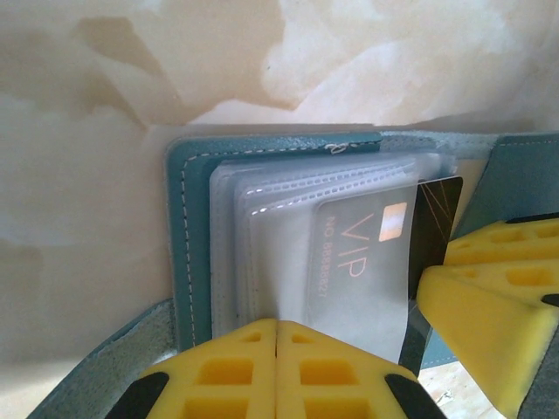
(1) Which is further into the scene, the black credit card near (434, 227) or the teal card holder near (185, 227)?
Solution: black credit card
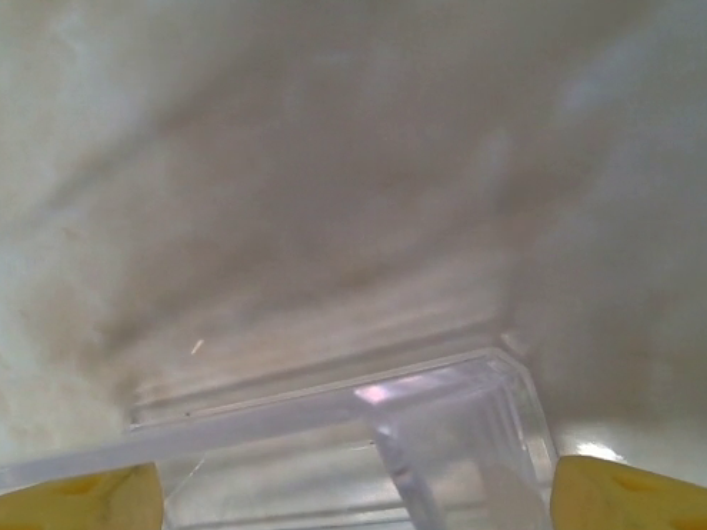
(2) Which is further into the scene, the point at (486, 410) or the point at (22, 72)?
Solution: point at (22, 72)
